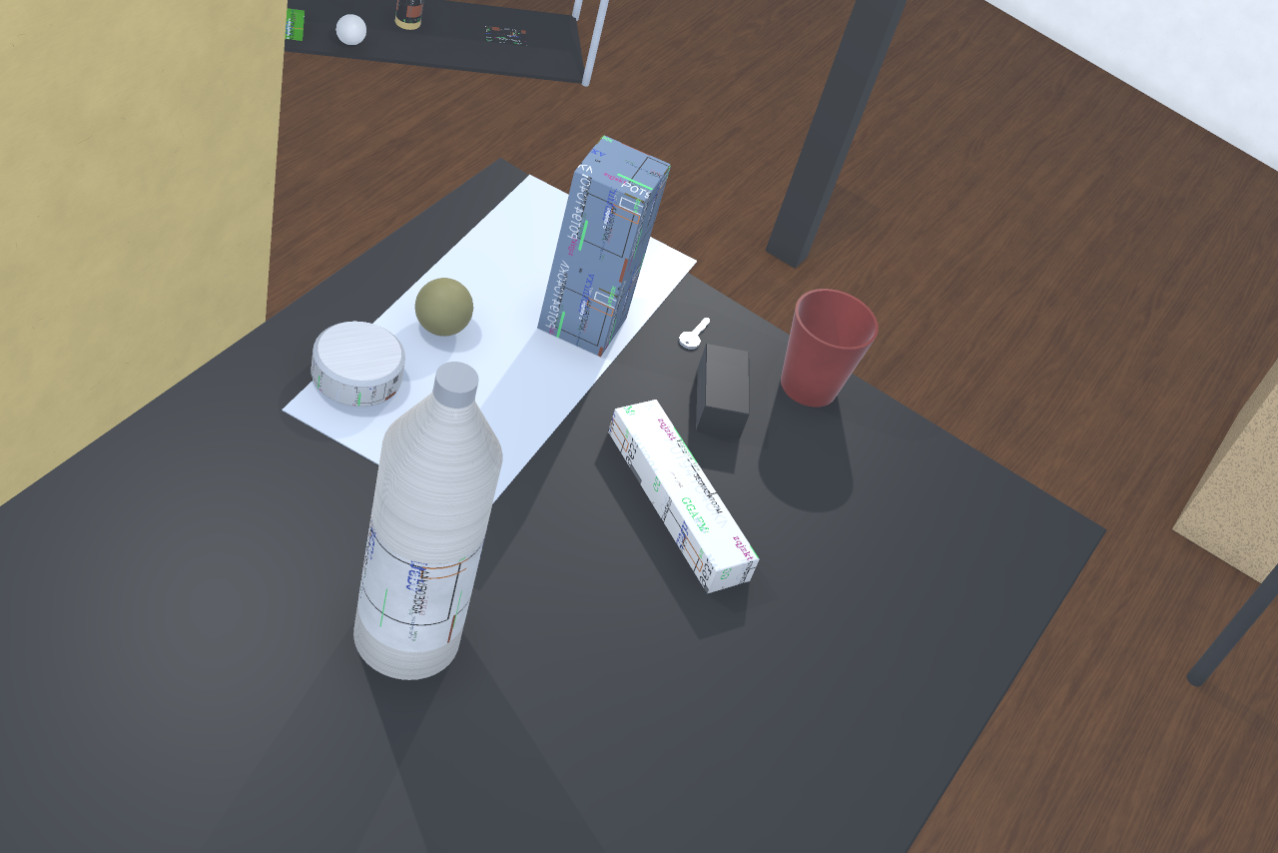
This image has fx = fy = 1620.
Which one's nearer, the bottle at (427,529) or the cup at (818,360)? The bottle
What's the 3D distance the spot at pixel (362,490) to the box at (602,244) in feet? 1 ft
So how far away from us is the spot at pixel (461,627) in this picture in feet? 4 ft
Tell me the distance from the camera to the box at (602,244). [feet] 5 ft
How far away does the can at (357,364) sit from the point where this was shot in feet? 5 ft
Identify the one closer to the camera: the spot at pixel (355,712) or the spot at pixel (1078,394). The spot at pixel (355,712)
